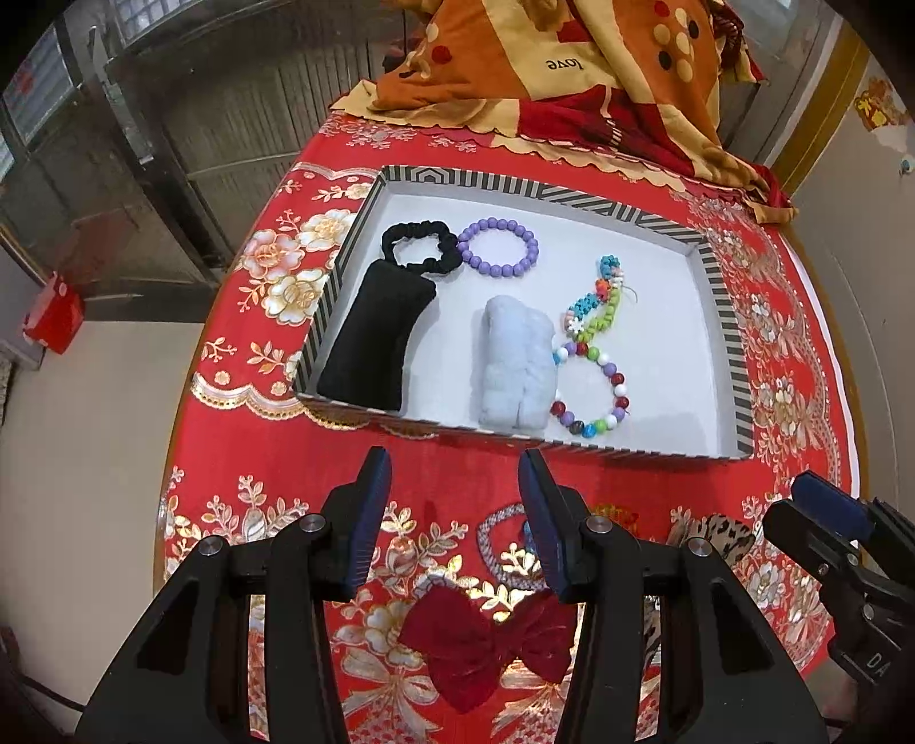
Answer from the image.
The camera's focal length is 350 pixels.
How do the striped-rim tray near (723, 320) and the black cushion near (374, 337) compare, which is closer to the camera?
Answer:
the black cushion
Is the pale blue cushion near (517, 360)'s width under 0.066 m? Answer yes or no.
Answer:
yes
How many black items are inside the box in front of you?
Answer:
There are two black items inside the box.
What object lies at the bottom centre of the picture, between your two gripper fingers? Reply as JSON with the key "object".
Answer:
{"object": "dark red bow"}
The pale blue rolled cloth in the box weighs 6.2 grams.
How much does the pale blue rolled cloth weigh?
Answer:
The pale blue rolled cloth weighs 6.2 grams.
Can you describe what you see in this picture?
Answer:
A white box with a striped rim holds hair accessories, beaded bracelets and soft rolled cloth items on a red floral tablecloth, with a patterned orange and red cloth behind it and gripper fingers in front.
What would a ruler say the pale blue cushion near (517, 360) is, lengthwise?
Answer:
0.083 m
